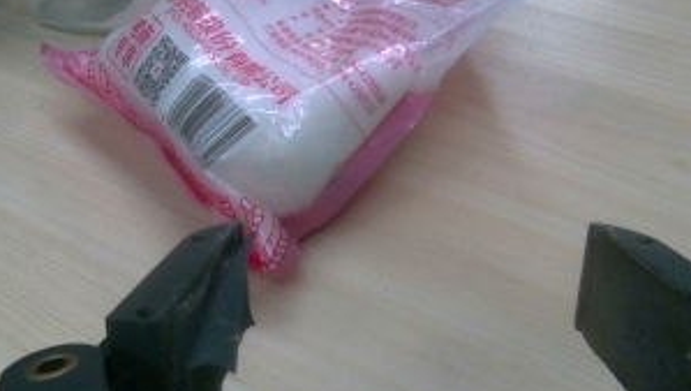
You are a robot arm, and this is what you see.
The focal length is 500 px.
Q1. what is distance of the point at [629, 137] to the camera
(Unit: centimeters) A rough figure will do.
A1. 22

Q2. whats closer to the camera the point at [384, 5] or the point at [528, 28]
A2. point at [384, 5]

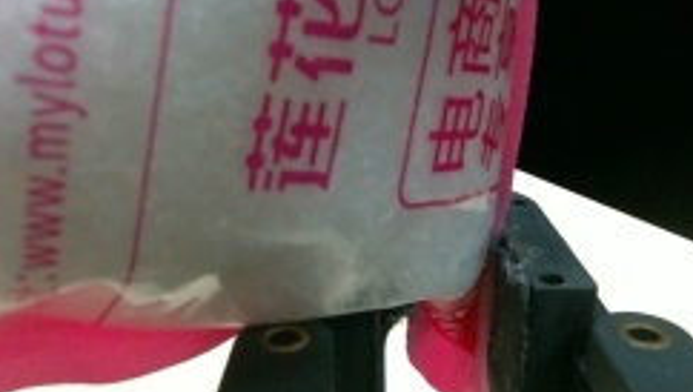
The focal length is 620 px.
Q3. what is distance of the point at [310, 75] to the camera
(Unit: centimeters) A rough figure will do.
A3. 6

